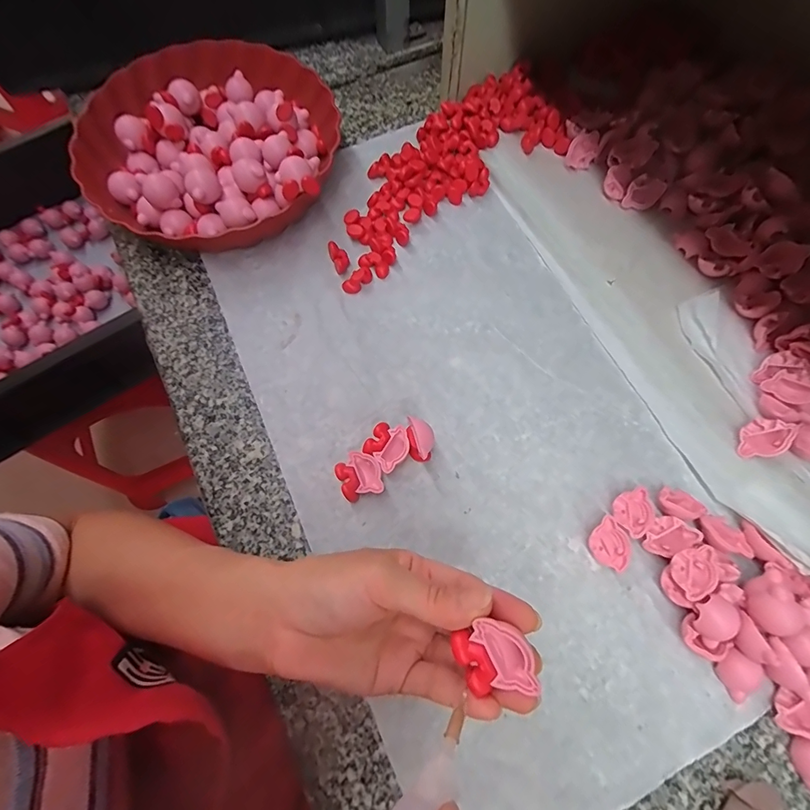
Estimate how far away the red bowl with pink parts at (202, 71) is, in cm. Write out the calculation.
Edge pixels: (69, 144), (340, 144)
Actual size: about 26.8 cm
Apparent size = 340 - 69 = 271 px
Focal length: about 410 px
Distance from the camera = focal length * actual size / apparent size = 410 * 26.8 / 271 = 40.5 cm
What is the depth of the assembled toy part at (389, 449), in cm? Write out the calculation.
Edge pixels: (374, 459), (407, 427)
Actual size: about 3.7 cm
Apparent size = sqrt((407 - 374)^2 + (459 - 427)^2) = 46 px
Distance from the camera = focal length * actual size / apparent size = 410 * 3.7 / 46 = 33.0 cm
